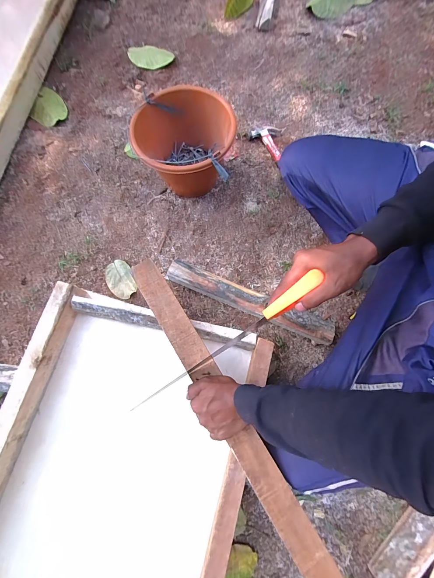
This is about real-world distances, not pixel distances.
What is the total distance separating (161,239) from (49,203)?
357mm

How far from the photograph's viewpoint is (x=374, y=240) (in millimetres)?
338

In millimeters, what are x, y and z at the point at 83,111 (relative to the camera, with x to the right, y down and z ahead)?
(-439, -585, 834)

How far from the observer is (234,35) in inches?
36.17

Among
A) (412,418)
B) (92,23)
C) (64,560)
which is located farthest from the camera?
(92,23)

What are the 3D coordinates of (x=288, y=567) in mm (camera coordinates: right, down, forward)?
(146, 569, 516)

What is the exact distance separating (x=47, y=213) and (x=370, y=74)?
1.134 m

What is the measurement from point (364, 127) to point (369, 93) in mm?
143

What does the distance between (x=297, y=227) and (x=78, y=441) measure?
757mm

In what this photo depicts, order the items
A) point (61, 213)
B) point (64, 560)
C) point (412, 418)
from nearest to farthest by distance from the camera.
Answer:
point (412, 418) < point (64, 560) < point (61, 213)

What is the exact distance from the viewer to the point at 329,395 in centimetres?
29.7

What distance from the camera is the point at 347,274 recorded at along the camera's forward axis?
0.329 m

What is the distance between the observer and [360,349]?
1.408 feet

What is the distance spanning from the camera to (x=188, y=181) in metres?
0.724

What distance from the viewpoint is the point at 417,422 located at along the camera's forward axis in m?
0.189

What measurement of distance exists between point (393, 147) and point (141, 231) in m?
0.599

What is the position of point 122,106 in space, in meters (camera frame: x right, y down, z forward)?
(-0.312, -0.603, 0.834)

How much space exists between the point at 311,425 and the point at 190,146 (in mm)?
751

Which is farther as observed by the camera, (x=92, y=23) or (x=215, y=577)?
(x=92, y=23)

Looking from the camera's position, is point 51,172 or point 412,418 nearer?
point 412,418

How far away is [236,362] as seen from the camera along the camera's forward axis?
0.583 meters

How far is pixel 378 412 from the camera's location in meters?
0.225
